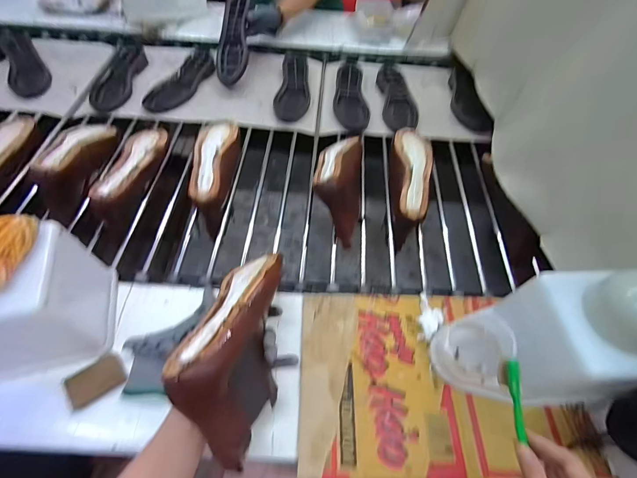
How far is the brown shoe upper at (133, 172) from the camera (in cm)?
68.1
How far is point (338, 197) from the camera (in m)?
0.63
